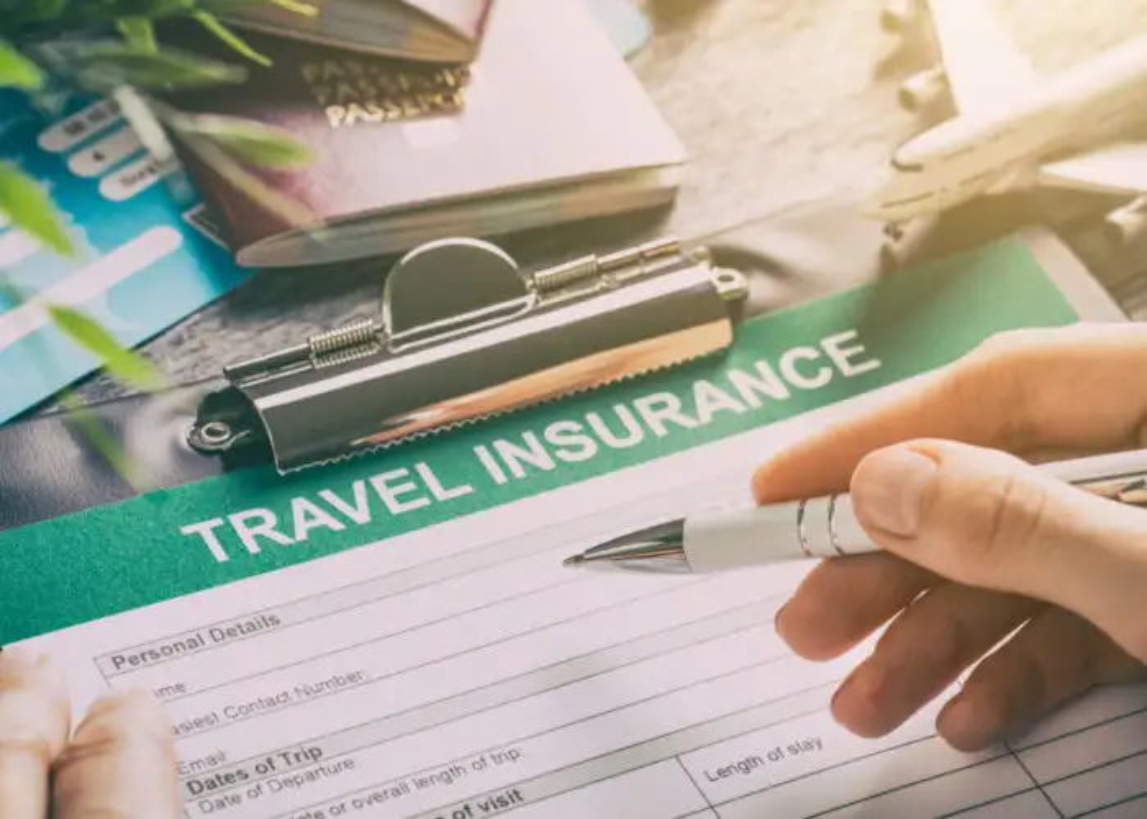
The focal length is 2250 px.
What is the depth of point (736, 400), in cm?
46.1
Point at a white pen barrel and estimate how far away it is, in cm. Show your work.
Location: (774, 534)
Edges: (685, 542), (859, 526)
Apparent span = √((859 - 685)² + (542 - 526)²) = 175 px
Real span ≈ 3.2 cm
Distance from the camera = focal length · real span / apparent span = 2250 · 3.2 / 175 = 41.1 cm
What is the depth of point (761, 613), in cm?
42.9
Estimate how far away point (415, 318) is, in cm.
45.5
